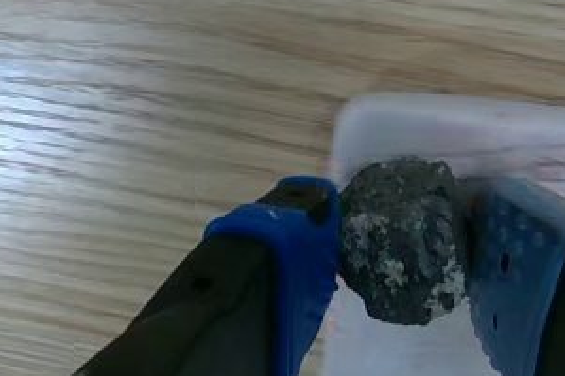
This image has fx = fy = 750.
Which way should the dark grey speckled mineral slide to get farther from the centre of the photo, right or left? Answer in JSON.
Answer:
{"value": "right"}
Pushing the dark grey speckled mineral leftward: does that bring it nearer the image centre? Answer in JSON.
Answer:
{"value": "yes"}
